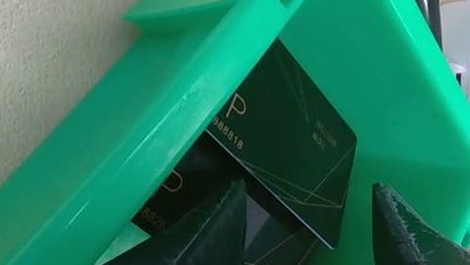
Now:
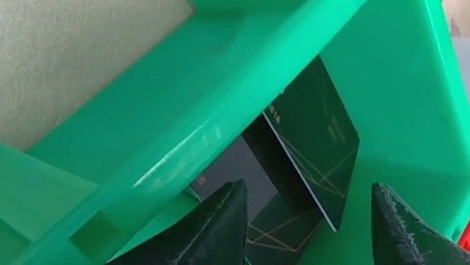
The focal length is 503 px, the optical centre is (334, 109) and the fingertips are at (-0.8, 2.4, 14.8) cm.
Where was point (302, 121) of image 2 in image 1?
[274, 136]
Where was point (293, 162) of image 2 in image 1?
[267, 187]
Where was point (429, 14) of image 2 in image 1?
[392, 2]
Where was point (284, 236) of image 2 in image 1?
[276, 261]
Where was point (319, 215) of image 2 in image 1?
[310, 235]
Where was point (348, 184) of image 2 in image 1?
[345, 191]
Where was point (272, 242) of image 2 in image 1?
out of view
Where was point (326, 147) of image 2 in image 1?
[311, 157]
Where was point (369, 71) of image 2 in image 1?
[344, 63]
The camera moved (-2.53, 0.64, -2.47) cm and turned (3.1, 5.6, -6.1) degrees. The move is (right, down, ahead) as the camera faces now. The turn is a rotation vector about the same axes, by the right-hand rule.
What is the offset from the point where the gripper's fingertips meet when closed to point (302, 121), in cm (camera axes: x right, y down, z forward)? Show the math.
In image 1: (274, 136)
Lens distortion: small
Corrected for the turn = (274, 136) rotated by (-3.1, -5.6, 6.1) degrees = (219, 155)
Disparity in x = 219 − 302 = -83 px
Pixels from centre = 219 − 334 = -115 px
Depth = (focal length × move right − pixels from centre × move ahead) / disparity = (503 × (-2.53) − (-115) × (-2.47)) / (-83) = (-1272.59 − 284.05) / (-83) = -1556.64 / (-83) = 18.8 cm
Right of the camera = (x − centre x) × depth / focal length = (302 − 334) × 18.8 / 503 = -1.2 cm
Down from the camera = (y − centre y) × depth / focal length = (121 − 109) × 18.8 / 503 = 0.4 cm
Offset = (right, down, depth) − fingertips = (-1.2, 0.4, 18.8) − (-0.8, 2.4, 14.8) = (-0.4, -2.0, 4.0) cm
Would the fingertips close on that exact spot? no
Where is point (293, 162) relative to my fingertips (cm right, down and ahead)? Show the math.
In image 1: (267, 187)
Lens distortion: small
Corrected for the turn = (267, 187) rotated by (-3.1, -5.6, 6.1) degrees = (206, 206)
Disparity in x = 206 − 293 = -87 px
Pixels from centre = 206 − 334 = -128 px
Depth = (focal length × move right − pixels from centre × move ahead) / disparity = (503 × (-2.53) − (-128) × (-2.47)) / (-87) = (-1272.59 − 316.16) / (-87) = -1588.75 / (-87) = 18.3 cm
Right of the camera = (x − centre x) × depth / focal length = (293 − 334) × 18.3 / 503 = -1.5 cm
Down from the camera = (y − centre y) × depth / focal length = (162 − 109) × 18.3 / 503 = 1.9 cm
Offset = (right, down, depth) − fingertips = (-1.5, 1.9, 18.3) − (-0.8, 2.4, 14.8) = (-0.7, -0.5, 3.5) cm
Would the fingertips close on that exact spot? no
